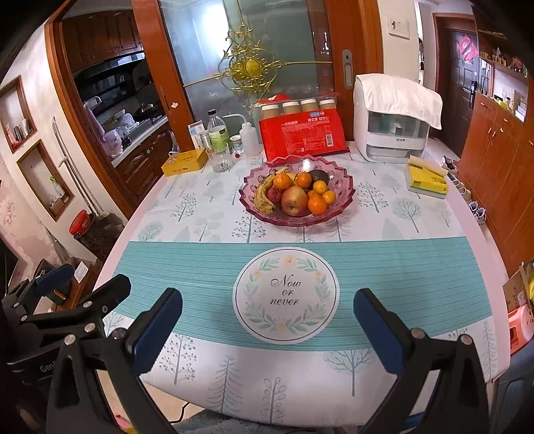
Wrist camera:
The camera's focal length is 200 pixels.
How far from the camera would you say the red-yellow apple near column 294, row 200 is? Close to 17.6 inches.
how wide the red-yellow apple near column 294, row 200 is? I'd estimate 2.5 inches.
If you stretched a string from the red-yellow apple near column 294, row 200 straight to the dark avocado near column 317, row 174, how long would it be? roughly 4.2 inches
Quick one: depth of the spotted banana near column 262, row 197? Looks like 18.0 inches.
